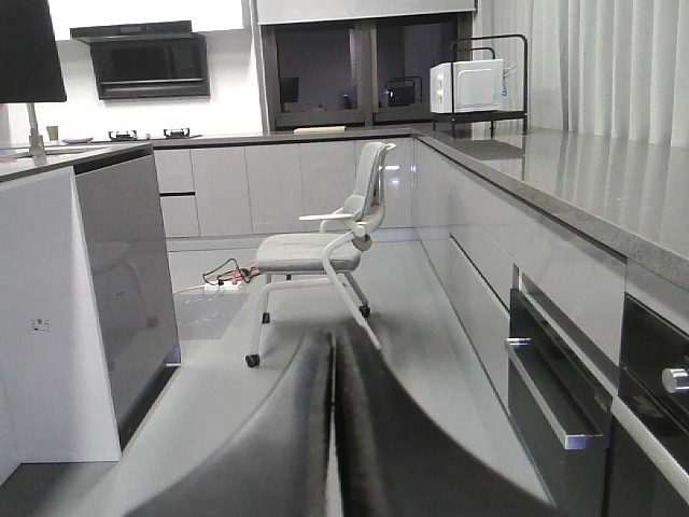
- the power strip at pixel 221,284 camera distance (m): 3.2
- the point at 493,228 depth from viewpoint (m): 1.6
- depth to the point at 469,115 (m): 2.6
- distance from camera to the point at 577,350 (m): 1.0
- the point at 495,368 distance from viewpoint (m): 1.8
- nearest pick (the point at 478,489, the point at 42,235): point at 478,489
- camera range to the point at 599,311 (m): 0.9
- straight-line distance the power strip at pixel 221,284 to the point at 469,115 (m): 1.7
